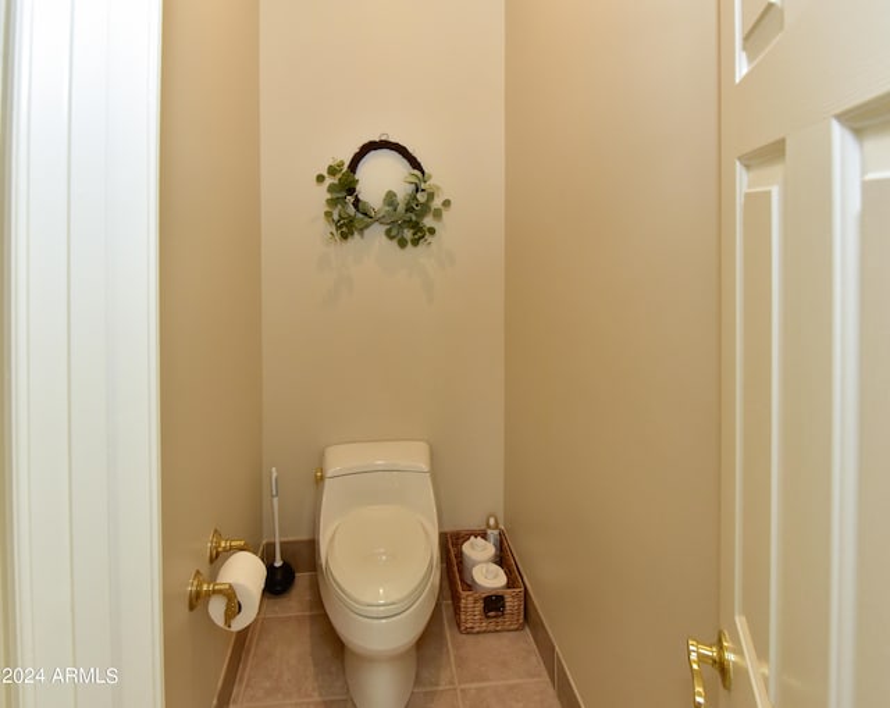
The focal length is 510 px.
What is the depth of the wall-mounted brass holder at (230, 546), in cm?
114.3
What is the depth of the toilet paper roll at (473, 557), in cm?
205.3
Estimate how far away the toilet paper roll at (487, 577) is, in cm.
195.7
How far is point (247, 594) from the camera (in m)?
1.11
